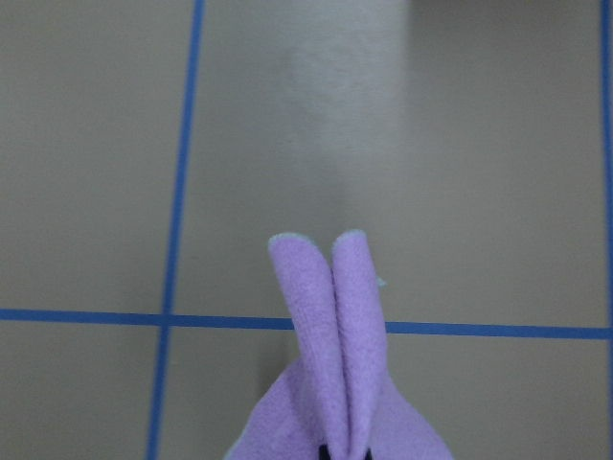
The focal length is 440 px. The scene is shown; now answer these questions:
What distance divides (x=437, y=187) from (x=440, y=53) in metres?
0.13

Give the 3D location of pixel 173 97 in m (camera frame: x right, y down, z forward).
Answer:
(-0.127, -0.125, 0.421)

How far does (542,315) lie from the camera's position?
0.39 m

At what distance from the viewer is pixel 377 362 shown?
166 millimetres

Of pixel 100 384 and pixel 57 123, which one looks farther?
pixel 57 123

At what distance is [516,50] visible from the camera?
0.43 m

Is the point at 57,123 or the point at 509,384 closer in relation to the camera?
the point at 509,384

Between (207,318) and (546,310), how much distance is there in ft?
0.99

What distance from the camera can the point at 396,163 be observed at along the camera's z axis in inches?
16.23

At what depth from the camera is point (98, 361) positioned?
39.0 cm

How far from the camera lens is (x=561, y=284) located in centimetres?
39.8

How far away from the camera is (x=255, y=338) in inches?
15.44

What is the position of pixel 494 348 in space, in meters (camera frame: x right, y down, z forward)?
(0.165, 0.106, 0.391)

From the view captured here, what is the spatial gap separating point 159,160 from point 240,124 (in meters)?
0.08

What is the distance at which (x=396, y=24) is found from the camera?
0.43 metres

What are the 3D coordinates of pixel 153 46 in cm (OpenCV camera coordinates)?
(-14.9, -17.6, 42.8)

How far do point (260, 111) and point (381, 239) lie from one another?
16.5cm

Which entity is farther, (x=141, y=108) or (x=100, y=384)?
(x=141, y=108)

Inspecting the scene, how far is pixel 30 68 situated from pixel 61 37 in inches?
1.67

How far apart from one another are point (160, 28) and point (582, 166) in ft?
1.39

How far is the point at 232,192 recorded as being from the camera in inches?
16.10
